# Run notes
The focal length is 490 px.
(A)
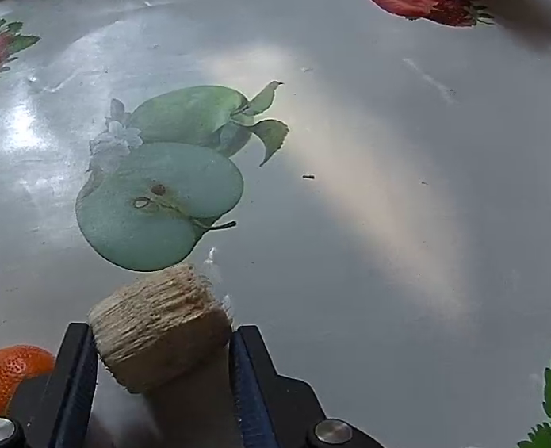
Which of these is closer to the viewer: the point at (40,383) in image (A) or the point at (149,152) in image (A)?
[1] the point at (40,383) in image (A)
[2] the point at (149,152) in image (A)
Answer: [1] the point at (40,383) in image (A)
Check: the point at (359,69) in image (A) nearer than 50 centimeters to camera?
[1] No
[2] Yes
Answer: [2] Yes
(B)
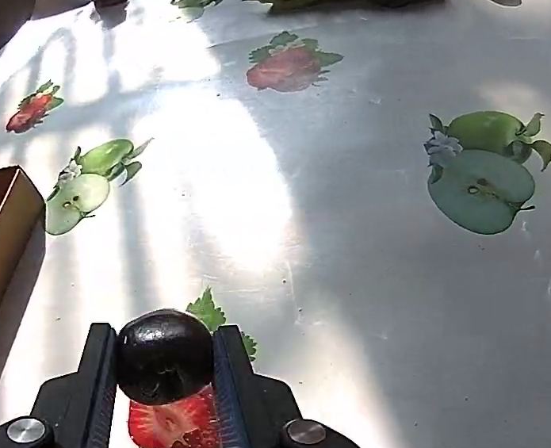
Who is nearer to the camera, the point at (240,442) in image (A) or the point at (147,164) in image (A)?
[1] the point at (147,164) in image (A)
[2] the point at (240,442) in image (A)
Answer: [2] the point at (240,442) in image (A)
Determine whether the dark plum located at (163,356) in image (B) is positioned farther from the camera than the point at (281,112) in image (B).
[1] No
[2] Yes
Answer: [1] No
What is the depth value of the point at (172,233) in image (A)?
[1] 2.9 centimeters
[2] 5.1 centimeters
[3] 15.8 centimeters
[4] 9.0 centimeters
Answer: [3] 15.8 centimeters
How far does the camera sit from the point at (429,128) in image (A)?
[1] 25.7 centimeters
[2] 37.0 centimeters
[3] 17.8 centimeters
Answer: [3] 17.8 centimeters
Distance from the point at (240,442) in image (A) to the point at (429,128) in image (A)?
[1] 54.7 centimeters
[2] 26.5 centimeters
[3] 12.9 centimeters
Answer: [3] 12.9 centimeters
